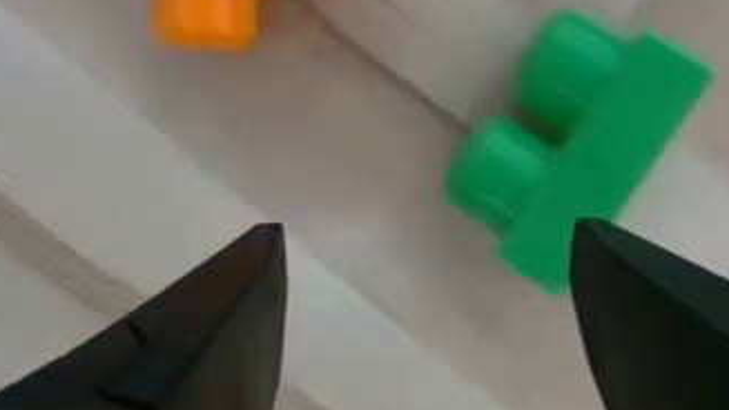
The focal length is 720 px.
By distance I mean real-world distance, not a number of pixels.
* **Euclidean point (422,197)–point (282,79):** 5.1 cm
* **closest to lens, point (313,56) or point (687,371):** point (687,371)
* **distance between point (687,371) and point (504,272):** 12.9 cm
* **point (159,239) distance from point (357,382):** 7.1 cm
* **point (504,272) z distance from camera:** 20.4 cm
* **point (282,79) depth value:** 20.1 cm
